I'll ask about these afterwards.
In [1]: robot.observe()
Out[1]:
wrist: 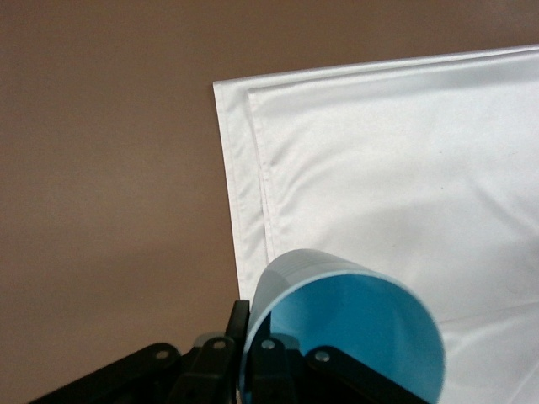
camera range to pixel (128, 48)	16 in
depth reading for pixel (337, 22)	17 in
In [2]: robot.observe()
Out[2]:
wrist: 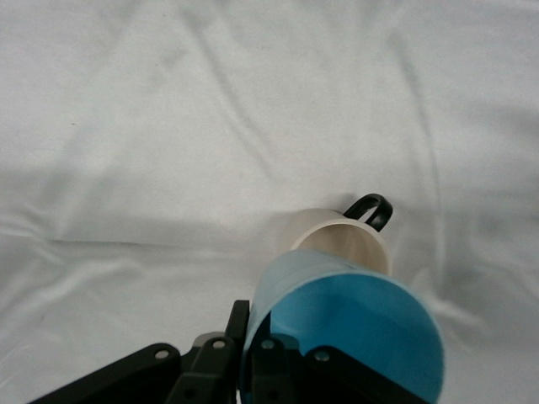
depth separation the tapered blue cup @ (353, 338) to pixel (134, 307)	7 in
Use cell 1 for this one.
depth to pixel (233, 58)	17 in
